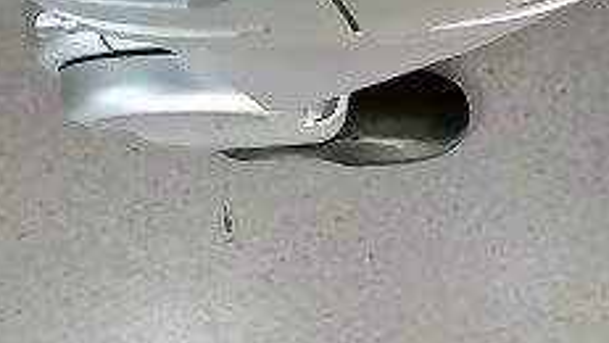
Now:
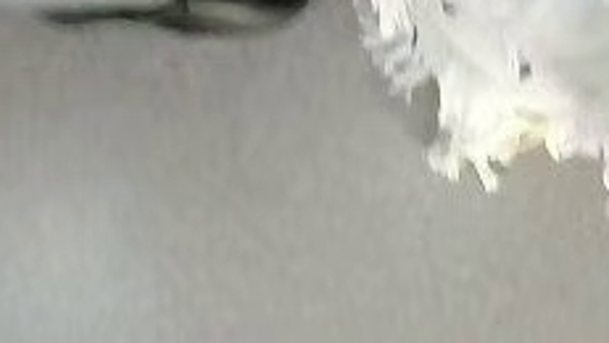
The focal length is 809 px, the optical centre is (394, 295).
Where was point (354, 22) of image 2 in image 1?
out of view
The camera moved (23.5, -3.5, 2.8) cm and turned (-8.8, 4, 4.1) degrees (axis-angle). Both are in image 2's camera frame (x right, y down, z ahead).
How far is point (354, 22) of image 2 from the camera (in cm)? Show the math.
In image 1: out of view, so can't triangulate
Estimated depth ~ 53.2 cm
